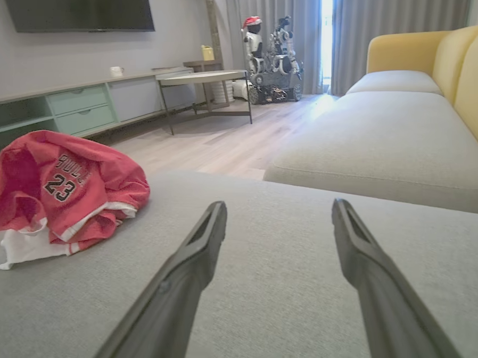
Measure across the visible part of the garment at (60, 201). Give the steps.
True span ≈ 17.1 cm
Endpoints: (27, 134), (84, 248)
Span in pixels = √((84 − 27)² + (248 − 134)²) = 127 px
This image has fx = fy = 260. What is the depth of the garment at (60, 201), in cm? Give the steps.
Depth = focal length × true span / span in pixels = 260 × 17.1 / 127 = 35.0 cm
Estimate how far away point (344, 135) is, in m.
0.766
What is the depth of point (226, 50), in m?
3.810
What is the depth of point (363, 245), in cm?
8.4
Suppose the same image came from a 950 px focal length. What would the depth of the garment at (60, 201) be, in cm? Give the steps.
Depth = focal length × true span / span in pixels = 950 × 17.1 / 127 = 127.9 cm
